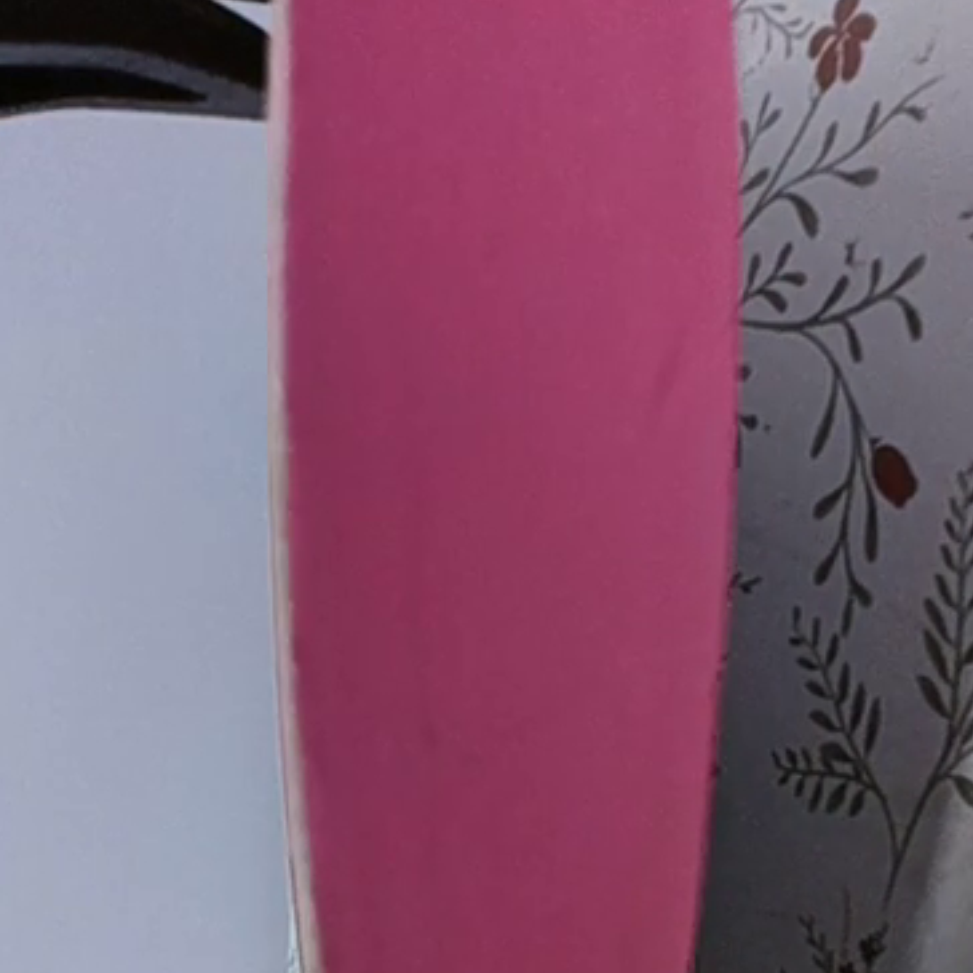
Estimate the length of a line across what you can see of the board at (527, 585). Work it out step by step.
Real size ≈ 2.1 cm
Endpoints: (279, 585), (725, 585)
Size in the image = 725 - 279 = 446 px
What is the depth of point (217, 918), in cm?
62.0
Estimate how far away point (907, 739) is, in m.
0.120
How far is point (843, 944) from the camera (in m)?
0.126
